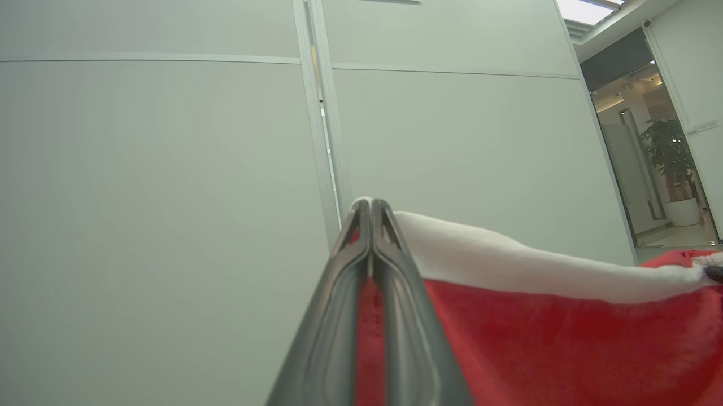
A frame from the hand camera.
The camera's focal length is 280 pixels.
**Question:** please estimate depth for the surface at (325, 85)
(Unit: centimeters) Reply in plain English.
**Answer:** About 72.0 centimetres.

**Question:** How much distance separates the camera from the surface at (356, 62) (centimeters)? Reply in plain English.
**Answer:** About 75.5 centimetres from the camera.

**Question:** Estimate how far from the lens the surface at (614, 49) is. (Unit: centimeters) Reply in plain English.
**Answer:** Approximately 213.3 centimetres.

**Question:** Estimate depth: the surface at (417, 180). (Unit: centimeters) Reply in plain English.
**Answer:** Its depth is about 73.2 centimetres.

